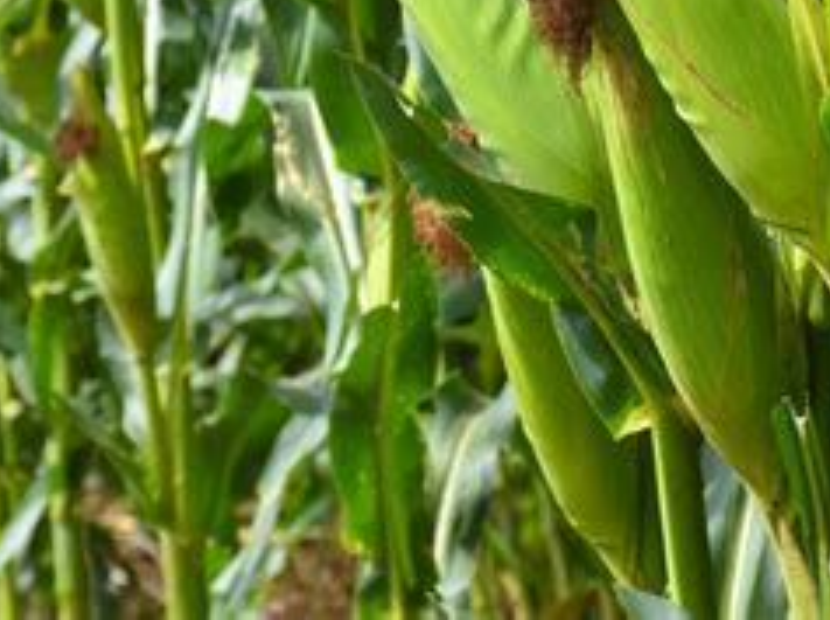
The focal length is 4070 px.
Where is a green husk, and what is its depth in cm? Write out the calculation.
Location: (695, 264)
Endpoints: (604, 19), (779, 499)
Apparent span = sqrt((779 - 604)^2 + (499 - 19)^2) = 511 px
Physical span ≈ 22.7 cm
Depth = focal length * physical span / apparent span = 4070 * 22.7 / 511 = 180.8 cm
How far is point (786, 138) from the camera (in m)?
1.76
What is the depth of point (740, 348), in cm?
180.8
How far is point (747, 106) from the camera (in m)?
1.76
